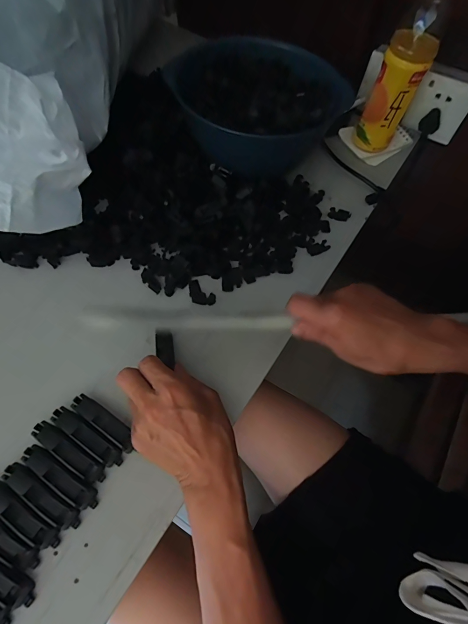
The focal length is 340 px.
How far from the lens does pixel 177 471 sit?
0.906 ft

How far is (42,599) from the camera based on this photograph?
0.259 metres

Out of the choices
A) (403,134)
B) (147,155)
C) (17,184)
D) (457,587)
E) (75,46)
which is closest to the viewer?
(457,587)

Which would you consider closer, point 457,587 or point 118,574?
point 457,587

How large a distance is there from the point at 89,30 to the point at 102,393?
15.24 inches

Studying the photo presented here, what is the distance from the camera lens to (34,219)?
286 millimetres

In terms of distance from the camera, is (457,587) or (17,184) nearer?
(457,587)

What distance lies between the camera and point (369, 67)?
0.558 m

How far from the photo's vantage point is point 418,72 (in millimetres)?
433

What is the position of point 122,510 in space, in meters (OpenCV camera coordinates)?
(-0.096, 0.170, 0.292)

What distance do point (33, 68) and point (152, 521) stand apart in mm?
444

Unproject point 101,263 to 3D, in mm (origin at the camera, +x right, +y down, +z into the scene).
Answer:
(-156, -57, 399)

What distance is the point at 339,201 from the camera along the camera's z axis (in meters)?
0.481

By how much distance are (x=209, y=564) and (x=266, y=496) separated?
0.246 m

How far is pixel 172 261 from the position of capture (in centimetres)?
40.1

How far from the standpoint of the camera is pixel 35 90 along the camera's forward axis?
0.263m

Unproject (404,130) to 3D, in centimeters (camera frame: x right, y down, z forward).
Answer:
(28.2, -30.0, 56.1)

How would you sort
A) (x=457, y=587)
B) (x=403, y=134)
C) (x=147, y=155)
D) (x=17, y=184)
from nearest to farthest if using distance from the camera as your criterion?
(x=457, y=587), (x=17, y=184), (x=147, y=155), (x=403, y=134)

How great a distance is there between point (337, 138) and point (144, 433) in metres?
0.522

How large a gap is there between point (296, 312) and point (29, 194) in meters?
0.245

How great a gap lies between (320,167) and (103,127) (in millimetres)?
299

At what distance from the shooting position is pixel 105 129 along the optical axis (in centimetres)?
40.1

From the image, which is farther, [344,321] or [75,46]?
[75,46]
